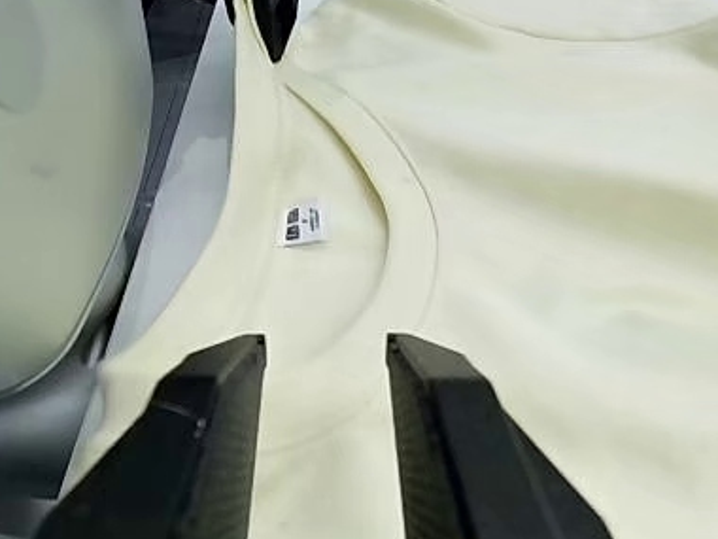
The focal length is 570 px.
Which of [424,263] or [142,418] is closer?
[142,418]

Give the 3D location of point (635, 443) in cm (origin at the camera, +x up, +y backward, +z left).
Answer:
(-4.3, -14.4, -6.9)

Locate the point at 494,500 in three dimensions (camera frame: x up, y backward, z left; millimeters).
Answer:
(-24, -59, -14)

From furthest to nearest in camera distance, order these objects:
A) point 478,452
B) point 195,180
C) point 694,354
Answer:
point 195,180 → point 694,354 → point 478,452

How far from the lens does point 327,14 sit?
29.0cm

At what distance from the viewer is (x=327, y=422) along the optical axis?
147mm

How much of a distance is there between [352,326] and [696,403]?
92 millimetres

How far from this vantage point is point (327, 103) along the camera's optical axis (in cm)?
23.1

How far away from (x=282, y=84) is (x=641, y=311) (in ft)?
0.513

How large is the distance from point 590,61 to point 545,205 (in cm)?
9.6

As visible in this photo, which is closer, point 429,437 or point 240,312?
point 429,437

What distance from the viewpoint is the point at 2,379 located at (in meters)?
0.149

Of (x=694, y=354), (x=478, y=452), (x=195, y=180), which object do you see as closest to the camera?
(x=478, y=452)

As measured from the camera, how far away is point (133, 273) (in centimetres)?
18.6

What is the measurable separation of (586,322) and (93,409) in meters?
0.141

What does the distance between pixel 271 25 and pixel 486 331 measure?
145mm

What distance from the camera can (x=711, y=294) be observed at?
0.583 ft

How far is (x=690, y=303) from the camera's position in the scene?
17.5 cm

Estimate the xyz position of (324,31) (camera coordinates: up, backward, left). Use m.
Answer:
(0.112, -0.281, 0.017)

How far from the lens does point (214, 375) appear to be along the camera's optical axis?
75 mm

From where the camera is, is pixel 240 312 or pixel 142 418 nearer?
pixel 142 418

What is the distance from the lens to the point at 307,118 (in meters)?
0.229

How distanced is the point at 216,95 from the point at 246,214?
3.15 inches
